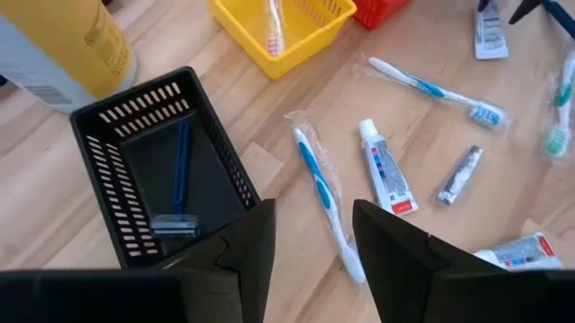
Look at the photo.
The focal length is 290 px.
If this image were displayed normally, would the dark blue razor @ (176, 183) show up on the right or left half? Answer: Left.
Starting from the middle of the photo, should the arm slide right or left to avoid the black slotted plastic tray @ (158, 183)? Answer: Right.
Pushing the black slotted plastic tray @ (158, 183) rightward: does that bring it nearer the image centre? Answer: Yes.
